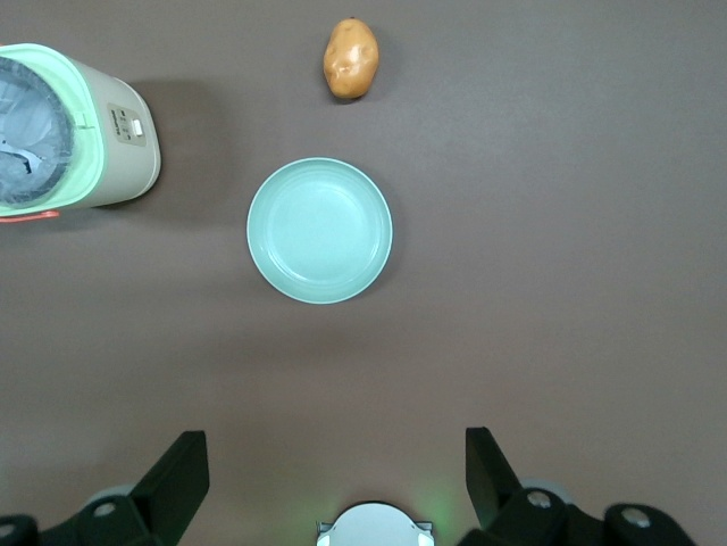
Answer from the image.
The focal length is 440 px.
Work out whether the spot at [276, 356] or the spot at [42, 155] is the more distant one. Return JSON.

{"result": "spot at [276, 356]"}

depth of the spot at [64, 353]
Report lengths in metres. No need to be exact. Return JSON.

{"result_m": 0.67}

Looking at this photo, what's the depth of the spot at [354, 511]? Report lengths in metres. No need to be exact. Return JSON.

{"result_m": 0.68}

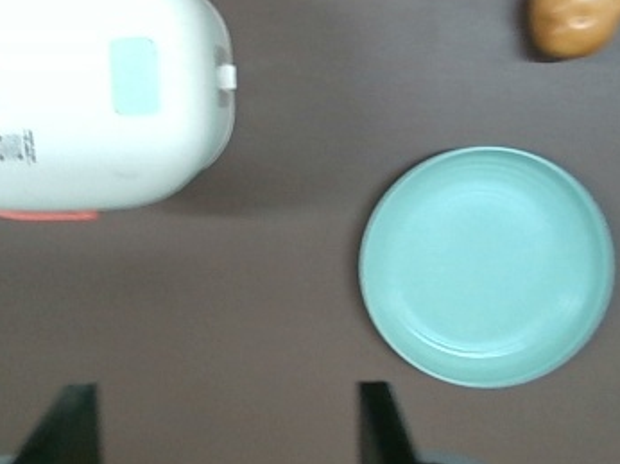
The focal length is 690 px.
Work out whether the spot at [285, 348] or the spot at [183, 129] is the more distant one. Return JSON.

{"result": "spot at [285, 348]"}

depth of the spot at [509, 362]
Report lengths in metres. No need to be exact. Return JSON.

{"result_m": 0.60}

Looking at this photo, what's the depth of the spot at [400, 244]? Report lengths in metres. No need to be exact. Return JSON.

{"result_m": 0.58}

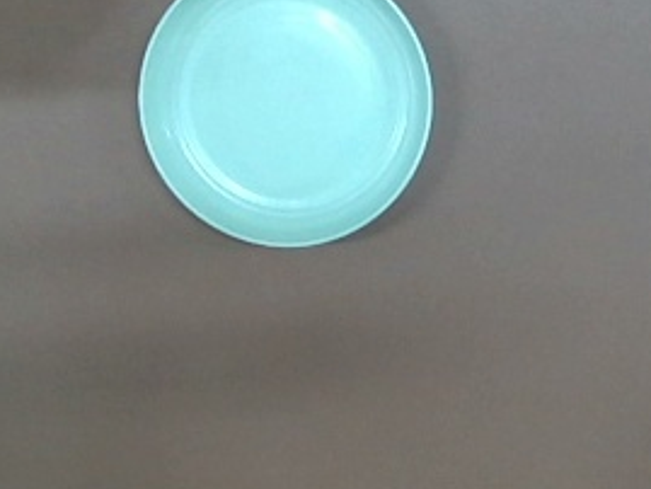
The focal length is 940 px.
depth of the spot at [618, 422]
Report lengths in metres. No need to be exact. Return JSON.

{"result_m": 0.68}

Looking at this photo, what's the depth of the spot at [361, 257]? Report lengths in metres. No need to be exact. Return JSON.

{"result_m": 0.67}

